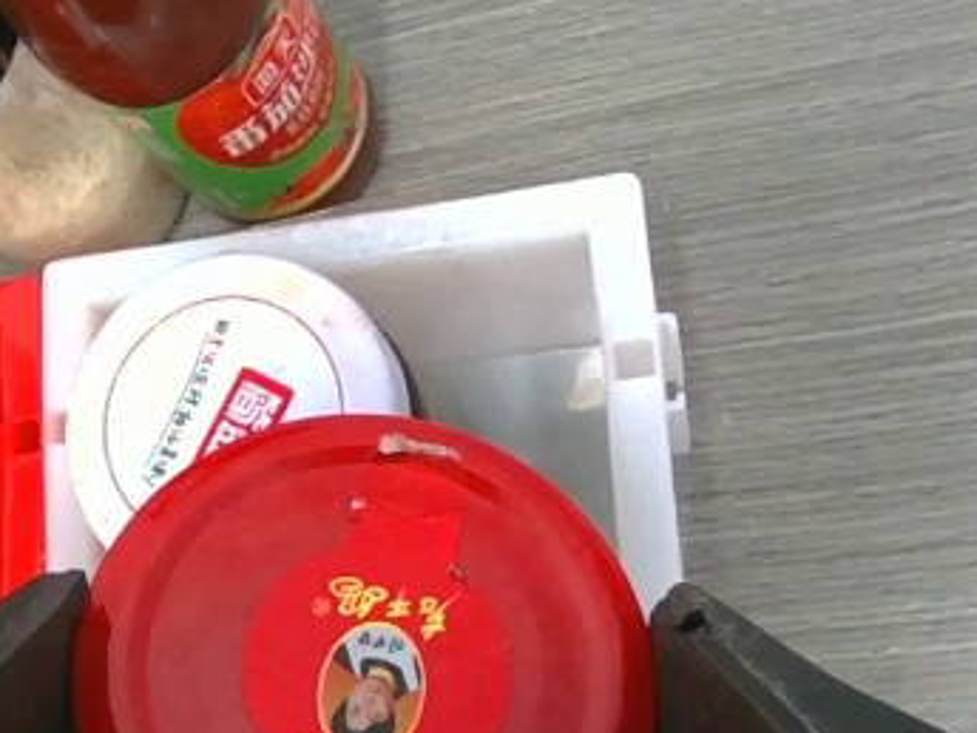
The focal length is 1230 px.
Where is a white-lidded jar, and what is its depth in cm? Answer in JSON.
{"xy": [220, 376], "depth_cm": 21.4}
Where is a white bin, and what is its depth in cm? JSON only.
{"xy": [631, 333], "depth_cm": 21.8}
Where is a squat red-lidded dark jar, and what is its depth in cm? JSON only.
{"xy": [362, 674], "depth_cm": 13.4}
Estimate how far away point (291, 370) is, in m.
0.211
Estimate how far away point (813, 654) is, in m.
0.273
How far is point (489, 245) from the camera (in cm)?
22.8
